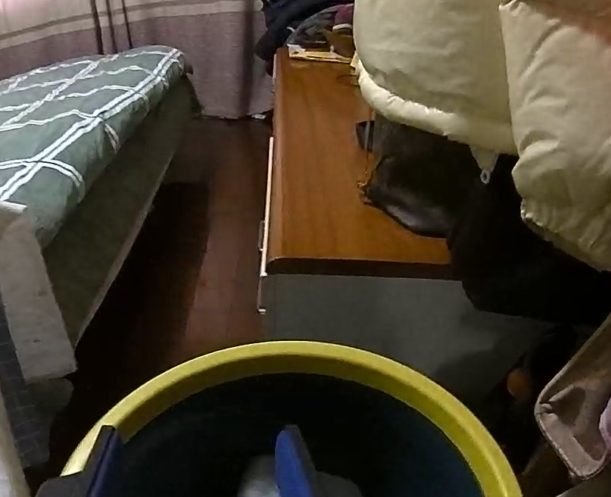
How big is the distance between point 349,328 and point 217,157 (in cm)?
198.2

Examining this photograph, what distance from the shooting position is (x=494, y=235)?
0.363 m

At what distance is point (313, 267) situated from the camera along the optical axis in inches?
23.04

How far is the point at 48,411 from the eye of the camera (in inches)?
23.26

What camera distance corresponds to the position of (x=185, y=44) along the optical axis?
2.577 m

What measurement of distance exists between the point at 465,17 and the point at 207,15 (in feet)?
8.726

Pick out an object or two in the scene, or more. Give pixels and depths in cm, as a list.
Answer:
- wooden desk [324, 194]: 73.5 cm
- yellow-rimmed blue bin [354, 361]: 26.9 cm

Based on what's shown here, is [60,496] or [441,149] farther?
[441,149]

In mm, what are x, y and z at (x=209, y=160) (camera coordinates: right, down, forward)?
(-496, -478, 2426)

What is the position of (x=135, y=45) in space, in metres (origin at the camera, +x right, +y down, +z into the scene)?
(-0.971, -1.309, 2.579)

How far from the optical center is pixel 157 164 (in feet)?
5.047

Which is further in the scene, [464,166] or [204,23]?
[204,23]

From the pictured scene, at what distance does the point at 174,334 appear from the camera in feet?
4.434

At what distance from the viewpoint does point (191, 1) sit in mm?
2465

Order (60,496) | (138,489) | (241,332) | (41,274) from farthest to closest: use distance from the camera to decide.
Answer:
(241,332)
(41,274)
(138,489)
(60,496)

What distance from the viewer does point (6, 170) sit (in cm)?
82.9

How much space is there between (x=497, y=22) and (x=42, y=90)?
5.684 feet

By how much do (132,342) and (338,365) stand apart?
1184 mm
